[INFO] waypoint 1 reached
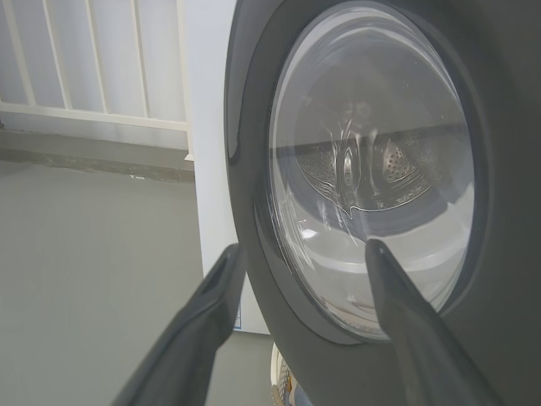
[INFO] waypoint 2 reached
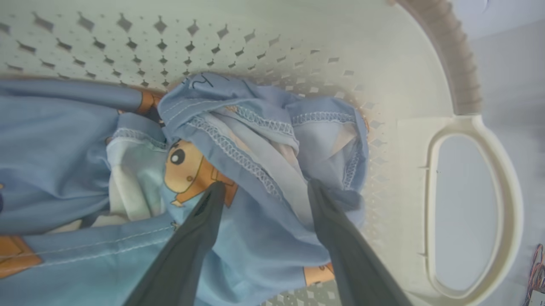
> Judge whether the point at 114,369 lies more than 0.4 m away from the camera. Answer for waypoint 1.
yep
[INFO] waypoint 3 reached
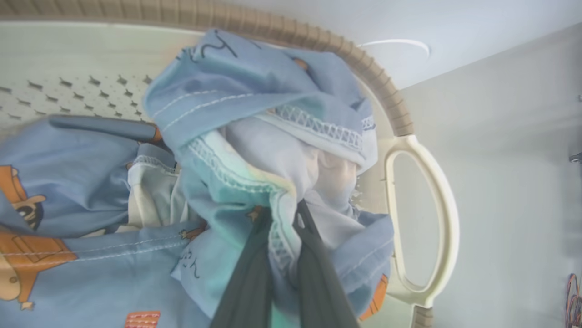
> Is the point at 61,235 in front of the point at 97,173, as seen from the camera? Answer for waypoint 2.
yep
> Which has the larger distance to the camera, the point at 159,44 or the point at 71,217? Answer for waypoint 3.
the point at 71,217
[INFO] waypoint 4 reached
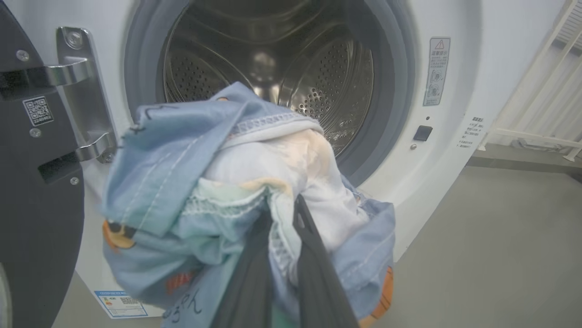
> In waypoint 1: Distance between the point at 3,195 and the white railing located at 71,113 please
0.41 m
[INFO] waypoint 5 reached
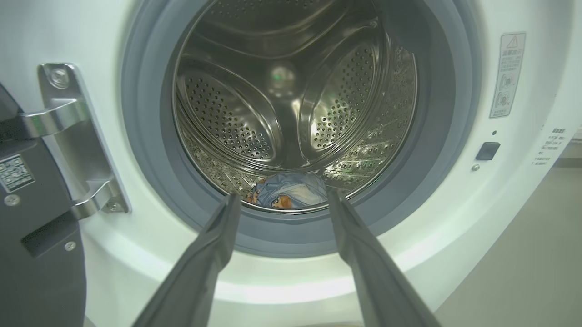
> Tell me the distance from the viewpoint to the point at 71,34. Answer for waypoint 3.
0.09 m
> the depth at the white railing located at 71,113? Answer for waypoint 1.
1.40 m
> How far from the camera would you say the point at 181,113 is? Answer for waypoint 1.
1.31 m
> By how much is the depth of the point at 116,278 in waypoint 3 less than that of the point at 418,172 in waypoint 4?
0.20 m
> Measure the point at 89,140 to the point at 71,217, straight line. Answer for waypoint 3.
0.05 m
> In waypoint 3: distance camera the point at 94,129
0.16 m
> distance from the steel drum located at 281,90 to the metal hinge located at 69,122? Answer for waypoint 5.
0.39 m
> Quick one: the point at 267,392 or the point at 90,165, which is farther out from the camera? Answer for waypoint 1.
the point at 90,165
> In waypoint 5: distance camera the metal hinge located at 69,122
0.15 m
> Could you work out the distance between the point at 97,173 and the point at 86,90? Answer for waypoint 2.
0.05 m
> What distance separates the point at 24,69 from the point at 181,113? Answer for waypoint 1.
0.67 m
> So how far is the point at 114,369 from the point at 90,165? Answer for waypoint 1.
1.08 m
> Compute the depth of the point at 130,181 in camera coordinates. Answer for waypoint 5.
0.20 m
